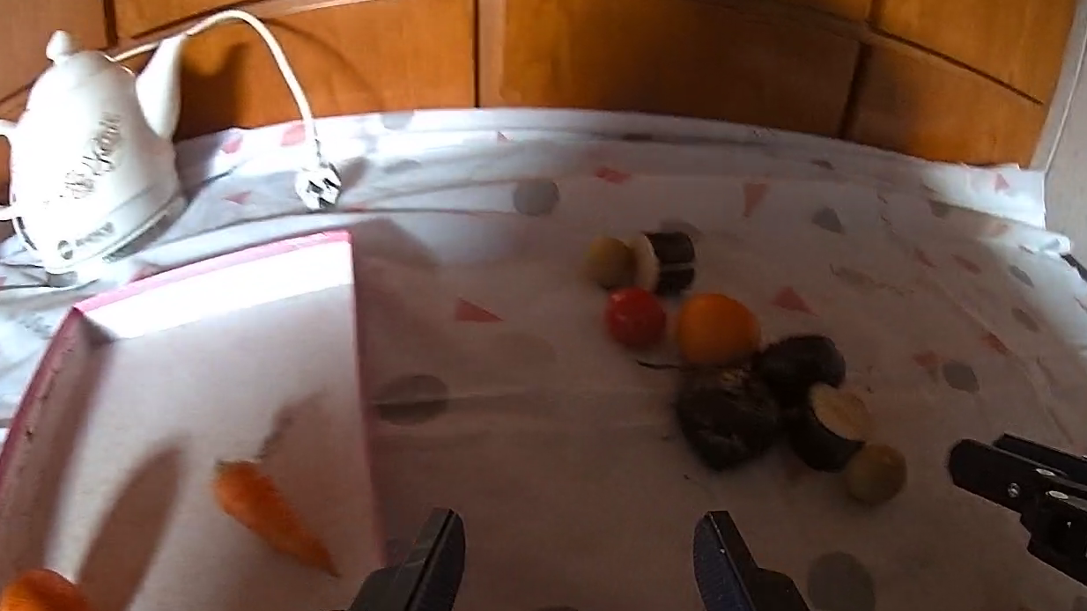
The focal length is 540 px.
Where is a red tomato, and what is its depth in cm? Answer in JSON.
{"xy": [632, 310], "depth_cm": 25.3}
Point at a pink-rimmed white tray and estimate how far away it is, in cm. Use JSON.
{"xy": [226, 357], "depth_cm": 22.6}
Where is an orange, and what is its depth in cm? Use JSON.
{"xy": [715, 330], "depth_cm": 23.6}
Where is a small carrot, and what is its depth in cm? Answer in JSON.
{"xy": [246, 493], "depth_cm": 15.4}
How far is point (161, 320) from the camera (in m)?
0.237
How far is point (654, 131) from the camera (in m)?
0.467
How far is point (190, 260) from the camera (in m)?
0.281
